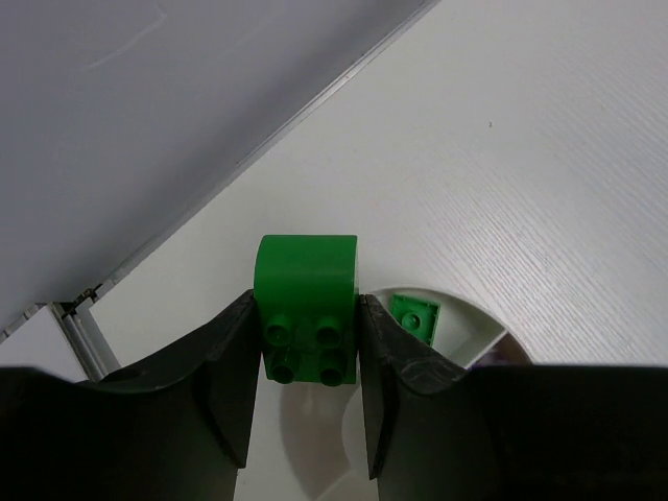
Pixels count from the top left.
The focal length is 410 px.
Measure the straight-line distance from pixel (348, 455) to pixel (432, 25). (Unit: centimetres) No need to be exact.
about 33 centimetres
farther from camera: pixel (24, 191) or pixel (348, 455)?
pixel (24, 191)
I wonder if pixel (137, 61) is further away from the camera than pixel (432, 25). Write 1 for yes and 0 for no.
0
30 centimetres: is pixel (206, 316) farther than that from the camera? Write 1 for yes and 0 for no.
1
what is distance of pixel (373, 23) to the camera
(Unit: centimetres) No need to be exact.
about 36 centimetres
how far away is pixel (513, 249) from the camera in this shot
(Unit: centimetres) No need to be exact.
about 30 centimetres
